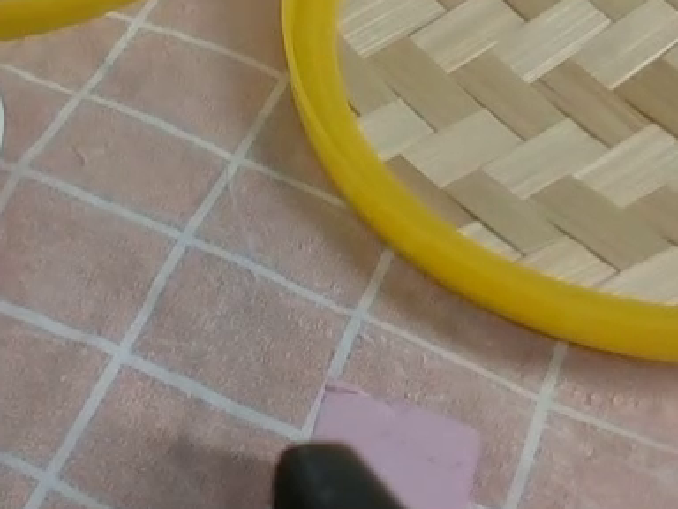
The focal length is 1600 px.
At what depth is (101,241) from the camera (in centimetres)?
41.2

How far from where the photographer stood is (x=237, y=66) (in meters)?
0.469

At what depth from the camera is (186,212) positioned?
0.424 m

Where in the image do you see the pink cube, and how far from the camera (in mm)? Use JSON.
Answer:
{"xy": [405, 453], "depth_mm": 346}

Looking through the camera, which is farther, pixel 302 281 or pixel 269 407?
pixel 302 281

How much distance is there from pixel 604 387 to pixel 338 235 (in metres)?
0.076

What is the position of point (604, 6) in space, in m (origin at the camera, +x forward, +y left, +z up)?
(0.485, -0.077, 0.073)

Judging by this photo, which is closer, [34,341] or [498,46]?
[34,341]

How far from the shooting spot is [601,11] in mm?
485

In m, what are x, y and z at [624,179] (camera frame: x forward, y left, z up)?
(0.447, -0.075, 0.021)

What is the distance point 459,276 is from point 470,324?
0.014m

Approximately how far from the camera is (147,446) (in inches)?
14.71

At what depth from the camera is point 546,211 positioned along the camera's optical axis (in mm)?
439

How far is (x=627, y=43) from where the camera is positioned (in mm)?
477

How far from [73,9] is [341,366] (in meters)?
0.141

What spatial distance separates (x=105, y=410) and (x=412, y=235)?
9.4cm

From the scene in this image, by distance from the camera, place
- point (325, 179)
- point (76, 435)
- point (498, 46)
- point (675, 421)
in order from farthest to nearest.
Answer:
1. point (498, 46)
2. point (325, 179)
3. point (675, 421)
4. point (76, 435)

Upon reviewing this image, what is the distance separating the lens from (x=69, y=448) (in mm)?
369
